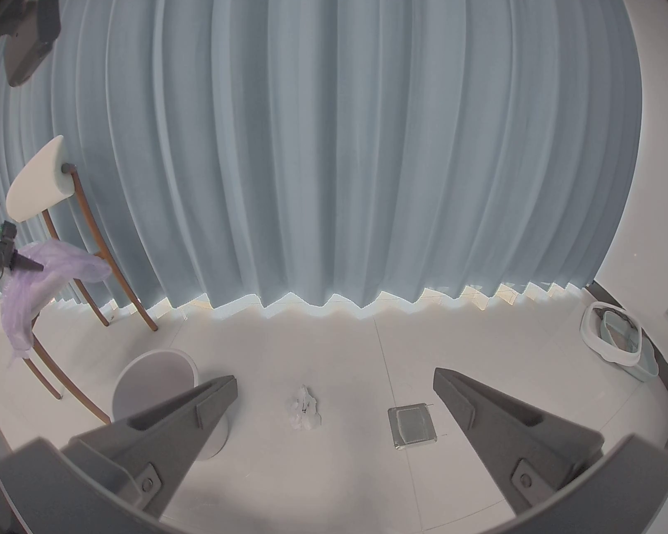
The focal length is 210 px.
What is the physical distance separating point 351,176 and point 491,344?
794 millimetres

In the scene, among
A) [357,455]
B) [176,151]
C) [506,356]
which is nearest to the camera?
[357,455]

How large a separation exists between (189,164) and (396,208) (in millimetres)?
678

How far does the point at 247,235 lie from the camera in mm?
658

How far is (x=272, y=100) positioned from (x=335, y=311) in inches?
30.21

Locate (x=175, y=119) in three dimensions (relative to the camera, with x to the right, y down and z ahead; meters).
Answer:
(-0.458, -0.427, 0.461)

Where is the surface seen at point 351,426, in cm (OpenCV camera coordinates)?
(4.6, 42.2, 48.3)

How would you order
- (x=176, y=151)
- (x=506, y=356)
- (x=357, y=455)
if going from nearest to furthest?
1. (x=357, y=455)
2. (x=176, y=151)
3. (x=506, y=356)

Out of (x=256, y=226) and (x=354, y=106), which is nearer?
(x=354, y=106)

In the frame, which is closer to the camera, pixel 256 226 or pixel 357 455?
pixel 357 455

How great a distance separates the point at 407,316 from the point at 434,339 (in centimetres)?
14.4

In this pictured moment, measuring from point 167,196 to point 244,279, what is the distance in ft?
1.434

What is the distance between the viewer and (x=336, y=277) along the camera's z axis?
83.3 centimetres

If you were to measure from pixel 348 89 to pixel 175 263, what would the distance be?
0.862 metres

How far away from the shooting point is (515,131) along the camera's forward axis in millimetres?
485

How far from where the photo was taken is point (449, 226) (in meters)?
0.700

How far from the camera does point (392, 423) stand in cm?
48.4

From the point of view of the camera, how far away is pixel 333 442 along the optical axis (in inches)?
17.69

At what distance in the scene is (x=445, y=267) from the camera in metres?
0.794

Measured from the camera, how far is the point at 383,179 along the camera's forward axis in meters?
0.596

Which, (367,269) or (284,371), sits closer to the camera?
(284,371)

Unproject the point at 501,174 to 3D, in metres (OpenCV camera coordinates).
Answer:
(0.554, -0.312, 0.564)

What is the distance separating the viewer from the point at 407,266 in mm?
792
